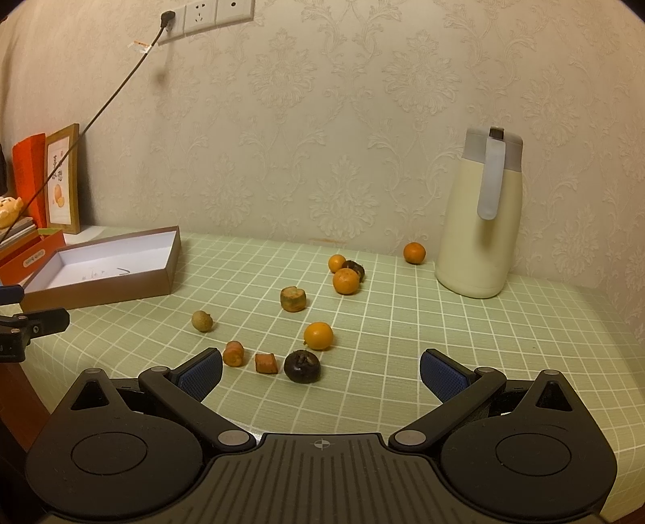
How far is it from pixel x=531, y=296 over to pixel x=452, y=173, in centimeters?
approx. 27.5 cm
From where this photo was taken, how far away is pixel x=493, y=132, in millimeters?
approx. 339 mm
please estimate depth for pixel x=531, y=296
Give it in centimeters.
approx. 46.1 cm
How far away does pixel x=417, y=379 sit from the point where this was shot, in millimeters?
approx. 314 mm
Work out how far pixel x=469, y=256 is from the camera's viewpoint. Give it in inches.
approx. 16.9 in
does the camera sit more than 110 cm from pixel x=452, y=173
no
